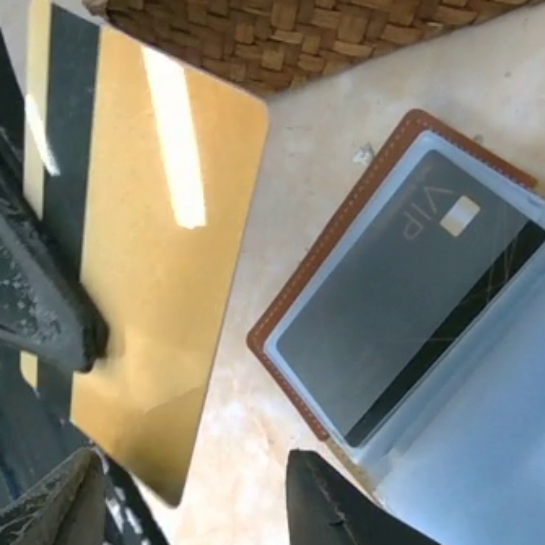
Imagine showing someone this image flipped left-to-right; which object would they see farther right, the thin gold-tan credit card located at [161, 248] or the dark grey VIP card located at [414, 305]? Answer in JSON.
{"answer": "the thin gold-tan credit card"}
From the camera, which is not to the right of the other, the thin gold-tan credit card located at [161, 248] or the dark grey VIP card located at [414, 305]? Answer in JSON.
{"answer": "the thin gold-tan credit card"}
